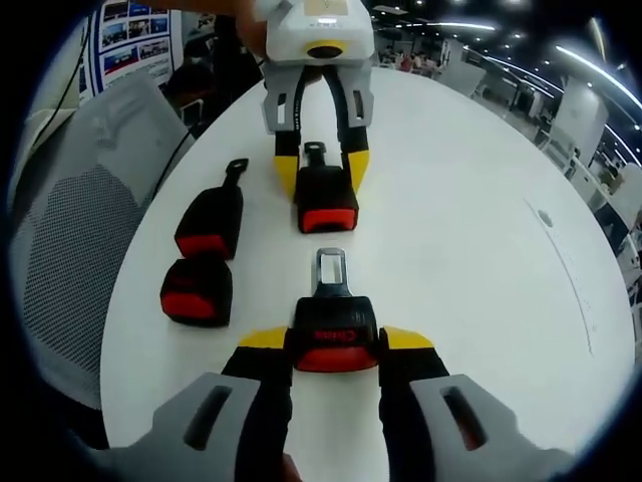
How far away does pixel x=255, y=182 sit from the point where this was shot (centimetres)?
Maybe 23.8 centimetres.
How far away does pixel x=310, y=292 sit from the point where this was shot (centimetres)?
Maybe 15.8 centimetres.
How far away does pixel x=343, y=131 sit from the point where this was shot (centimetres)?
Maybe 17.3 centimetres.
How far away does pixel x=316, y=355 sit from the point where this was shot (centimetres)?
Maybe 10.7 centimetres.
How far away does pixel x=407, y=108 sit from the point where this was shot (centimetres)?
Maybe 42.2 centimetres.
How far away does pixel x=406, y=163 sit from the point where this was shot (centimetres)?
Maybe 27.4 centimetres.
